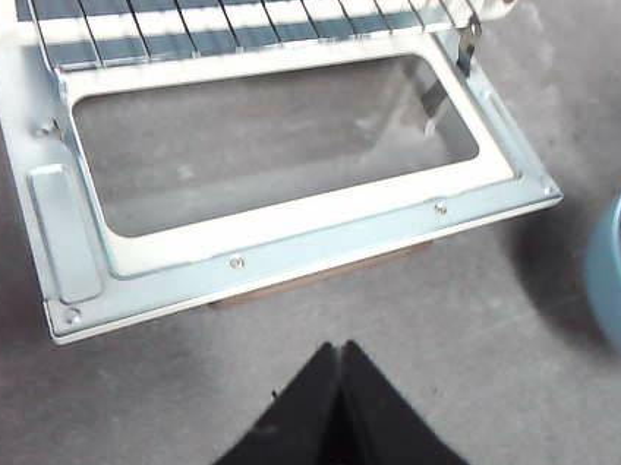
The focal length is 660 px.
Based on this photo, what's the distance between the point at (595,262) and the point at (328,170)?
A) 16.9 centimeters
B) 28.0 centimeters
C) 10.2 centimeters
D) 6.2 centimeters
A
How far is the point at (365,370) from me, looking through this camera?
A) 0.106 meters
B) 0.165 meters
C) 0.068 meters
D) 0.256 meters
A
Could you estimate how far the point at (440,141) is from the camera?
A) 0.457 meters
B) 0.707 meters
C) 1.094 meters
A
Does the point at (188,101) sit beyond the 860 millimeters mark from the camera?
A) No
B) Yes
A
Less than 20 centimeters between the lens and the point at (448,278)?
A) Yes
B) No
B
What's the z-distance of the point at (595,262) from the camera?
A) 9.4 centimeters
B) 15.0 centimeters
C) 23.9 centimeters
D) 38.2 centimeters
D
